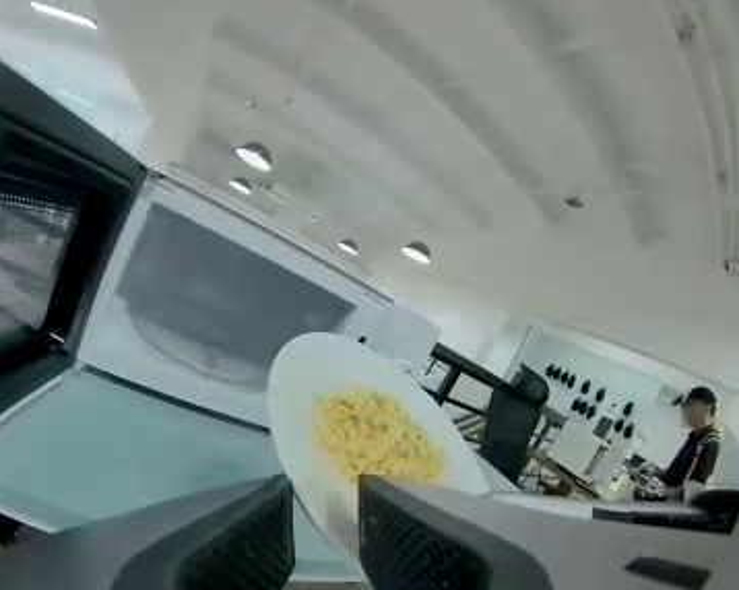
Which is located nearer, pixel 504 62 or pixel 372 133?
pixel 504 62

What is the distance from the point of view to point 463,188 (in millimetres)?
4959

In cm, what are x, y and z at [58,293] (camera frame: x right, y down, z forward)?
(-30.1, -0.8, 21.8)

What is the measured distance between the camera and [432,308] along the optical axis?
600.5cm

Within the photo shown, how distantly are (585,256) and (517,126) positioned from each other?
7.421 feet

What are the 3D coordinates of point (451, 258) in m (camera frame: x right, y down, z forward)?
(1.575, -0.705, 6.022)

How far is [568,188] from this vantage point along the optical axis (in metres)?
3.805

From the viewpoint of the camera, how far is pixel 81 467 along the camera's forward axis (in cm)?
16.7

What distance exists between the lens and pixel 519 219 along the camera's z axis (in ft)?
16.598

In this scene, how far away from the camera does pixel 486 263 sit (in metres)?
5.679

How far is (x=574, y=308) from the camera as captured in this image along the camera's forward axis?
14.102 ft

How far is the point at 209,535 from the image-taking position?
59 mm

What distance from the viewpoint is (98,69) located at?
290.9 cm

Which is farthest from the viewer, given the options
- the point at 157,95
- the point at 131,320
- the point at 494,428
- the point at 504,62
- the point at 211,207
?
the point at 157,95

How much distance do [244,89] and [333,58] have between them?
1524mm

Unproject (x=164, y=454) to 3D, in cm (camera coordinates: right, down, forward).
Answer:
(-20.3, 16.0, 24.6)

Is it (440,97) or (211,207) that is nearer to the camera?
(211,207)

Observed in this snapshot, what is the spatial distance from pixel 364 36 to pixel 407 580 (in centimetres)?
404.4

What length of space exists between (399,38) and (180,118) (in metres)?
3.263

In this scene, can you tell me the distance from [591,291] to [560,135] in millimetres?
2269

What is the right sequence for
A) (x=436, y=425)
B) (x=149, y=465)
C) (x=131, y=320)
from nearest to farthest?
(x=436, y=425) < (x=149, y=465) < (x=131, y=320)

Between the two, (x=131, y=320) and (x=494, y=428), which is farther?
(x=494, y=428)

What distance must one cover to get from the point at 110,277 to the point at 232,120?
5317 mm
